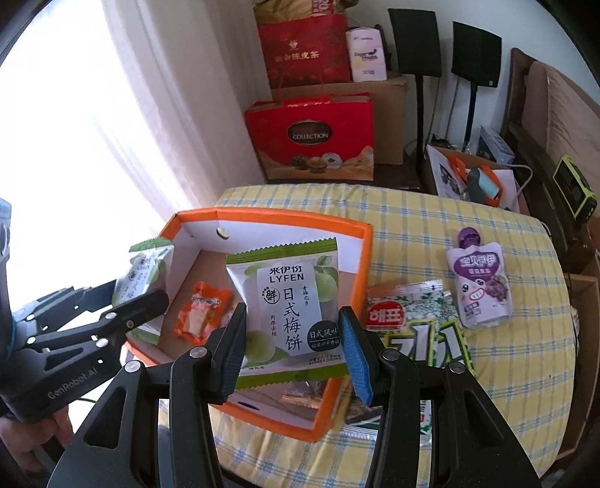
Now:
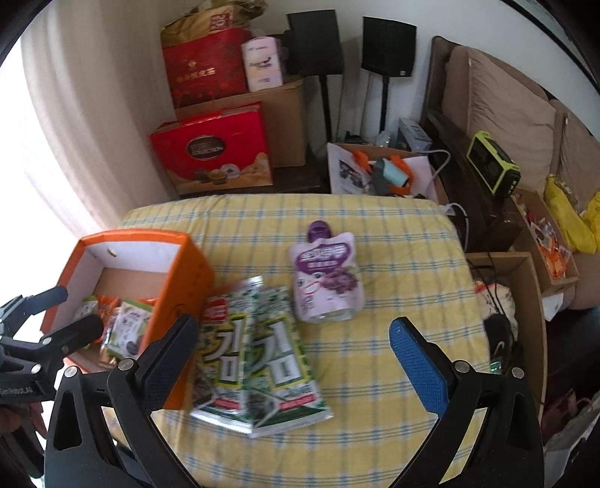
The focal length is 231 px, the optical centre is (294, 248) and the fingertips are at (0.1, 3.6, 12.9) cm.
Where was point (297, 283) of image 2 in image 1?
[461, 288]
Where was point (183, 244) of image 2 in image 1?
[366, 235]
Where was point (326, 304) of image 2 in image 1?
[491, 310]
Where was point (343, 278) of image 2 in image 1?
[499, 287]
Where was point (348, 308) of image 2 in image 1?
[506, 315]
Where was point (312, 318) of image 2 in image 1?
[477, 323]
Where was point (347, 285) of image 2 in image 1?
[502, 294]
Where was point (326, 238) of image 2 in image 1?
[478, 246]
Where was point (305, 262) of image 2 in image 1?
[465, 267]
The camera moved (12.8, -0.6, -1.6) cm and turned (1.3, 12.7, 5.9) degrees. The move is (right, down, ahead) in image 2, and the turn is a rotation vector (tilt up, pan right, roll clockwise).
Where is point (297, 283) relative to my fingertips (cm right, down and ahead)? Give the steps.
Same point in image 1: (461, 288)
Lens distortion: too large to triangulate
Depth by eye ~ 24.1 cm
Right of the camera = (x - centre x) * depth / focal length = (297 - 294) * 24.1 / 231 = 0.3 cm
Down from the camera = (y - centre y) * depth / focal length = (283 - 248) * 24.1 / 231 = 3.7 cm
From the fingertips = (right, down, depth) - fingertips = (0.3, 3.7, 24.1) - (0.1, 3.6, 12.9) = (0.2, 0.1, 11.2) cm
Is that point where the fingertips would close? no
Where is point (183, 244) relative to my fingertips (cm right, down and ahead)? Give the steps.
Same point in image 1: (366, 235)
Lens distortion: too large to triangulate
Depth by eye ~ 20.9 cm
Right of the camera ~ -10.9 cm
Down from the camera ~ -0.4 cm
From the fingertips = (right, down, depth) - fingertips = (-10.9, -0.4, 20.9) - (0.1, 3.6, 12.9) = (-11.0, -4.0, 8.0) cm
Is that point where the fingertips would close? no
